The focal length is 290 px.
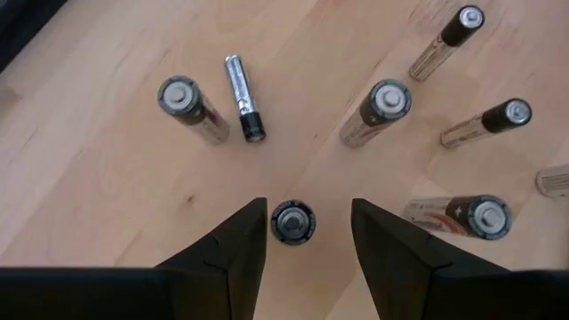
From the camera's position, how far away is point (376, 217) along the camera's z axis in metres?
0.089

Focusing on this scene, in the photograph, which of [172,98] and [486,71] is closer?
[172,98]

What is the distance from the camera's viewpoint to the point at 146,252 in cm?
13.2

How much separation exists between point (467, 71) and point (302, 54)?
0.274 ft

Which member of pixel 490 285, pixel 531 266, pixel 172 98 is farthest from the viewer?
pixel 531 266

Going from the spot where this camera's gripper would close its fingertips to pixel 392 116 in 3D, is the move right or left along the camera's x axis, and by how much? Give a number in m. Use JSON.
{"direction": "right", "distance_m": 0.024}

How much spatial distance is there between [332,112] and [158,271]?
0.392ft

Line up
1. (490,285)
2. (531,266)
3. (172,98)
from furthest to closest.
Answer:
(531,266) → (172,98) → (490,285)

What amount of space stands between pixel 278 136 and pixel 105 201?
0.088 meters

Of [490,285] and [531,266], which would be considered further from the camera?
[531,266]

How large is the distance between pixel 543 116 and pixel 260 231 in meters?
0.149

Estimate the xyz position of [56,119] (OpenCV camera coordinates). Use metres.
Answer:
(-0.116, -0.022, 0.143)

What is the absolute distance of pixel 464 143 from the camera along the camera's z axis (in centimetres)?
12.9

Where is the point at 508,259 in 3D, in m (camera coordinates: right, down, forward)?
(0.101, 0.044, 0.129)

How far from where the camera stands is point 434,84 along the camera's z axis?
143mm

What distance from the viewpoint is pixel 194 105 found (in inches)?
3.73

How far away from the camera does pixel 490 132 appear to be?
10.8 cm

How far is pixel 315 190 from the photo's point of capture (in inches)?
5.35

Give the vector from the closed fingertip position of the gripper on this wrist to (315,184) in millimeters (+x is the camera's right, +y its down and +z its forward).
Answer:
(3, -9, 27)

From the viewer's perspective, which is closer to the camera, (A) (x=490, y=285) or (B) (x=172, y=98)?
(A) (x=490, y=285)

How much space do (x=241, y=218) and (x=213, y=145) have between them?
0.063 metres

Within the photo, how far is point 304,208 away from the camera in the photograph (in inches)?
3.49

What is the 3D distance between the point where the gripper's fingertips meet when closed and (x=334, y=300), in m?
0.047

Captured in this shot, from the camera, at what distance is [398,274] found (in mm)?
73

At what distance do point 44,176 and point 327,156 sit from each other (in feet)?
0.453

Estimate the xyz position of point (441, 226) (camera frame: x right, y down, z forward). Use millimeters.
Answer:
(57, 23, 105)

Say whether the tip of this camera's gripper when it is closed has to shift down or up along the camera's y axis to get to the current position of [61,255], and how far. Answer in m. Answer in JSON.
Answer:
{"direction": "down", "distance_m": 0.024}
